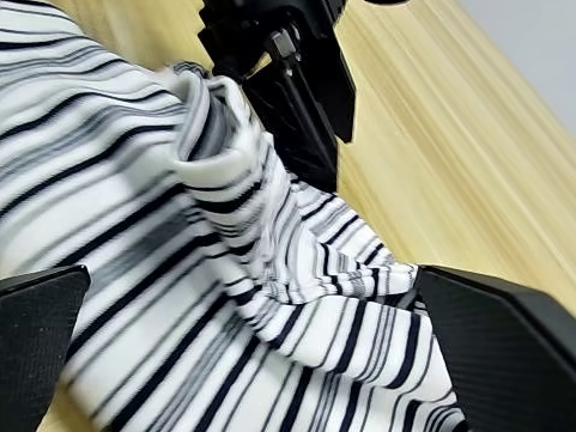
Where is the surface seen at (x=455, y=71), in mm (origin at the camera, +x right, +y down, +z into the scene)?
(225, -194, 536)

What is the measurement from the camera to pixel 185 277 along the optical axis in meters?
0.149

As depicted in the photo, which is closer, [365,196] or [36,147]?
[36,147]

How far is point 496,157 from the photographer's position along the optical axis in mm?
441

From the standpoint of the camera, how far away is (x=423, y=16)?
23.30 inches

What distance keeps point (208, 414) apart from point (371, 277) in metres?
0.116

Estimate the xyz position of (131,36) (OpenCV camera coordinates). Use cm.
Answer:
(-11.1, -12.6, 26.1)

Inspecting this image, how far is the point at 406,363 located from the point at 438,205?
18.7 cm

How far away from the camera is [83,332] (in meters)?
0.125

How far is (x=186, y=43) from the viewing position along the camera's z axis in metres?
0.287

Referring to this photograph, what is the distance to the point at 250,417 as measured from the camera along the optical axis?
142 millimetres

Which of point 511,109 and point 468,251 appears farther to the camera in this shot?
point 511,109

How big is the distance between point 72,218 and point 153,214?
0.100 ft

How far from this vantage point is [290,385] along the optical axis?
15.5cm

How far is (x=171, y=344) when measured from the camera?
0.138 m

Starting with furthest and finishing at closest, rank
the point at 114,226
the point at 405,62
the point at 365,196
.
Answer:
the point at 405,62 > the point at 365,196 > the point at 114,226

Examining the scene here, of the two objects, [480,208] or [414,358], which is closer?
[414,358]

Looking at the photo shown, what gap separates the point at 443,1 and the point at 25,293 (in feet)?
2.463

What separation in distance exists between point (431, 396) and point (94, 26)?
301 mm

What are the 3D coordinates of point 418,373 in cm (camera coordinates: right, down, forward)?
(5.8, 7.1, 16.3)

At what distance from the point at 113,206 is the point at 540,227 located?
1.346ft

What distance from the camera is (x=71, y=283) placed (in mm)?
85

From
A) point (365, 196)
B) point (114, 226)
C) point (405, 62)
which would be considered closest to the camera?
point (114, 226)
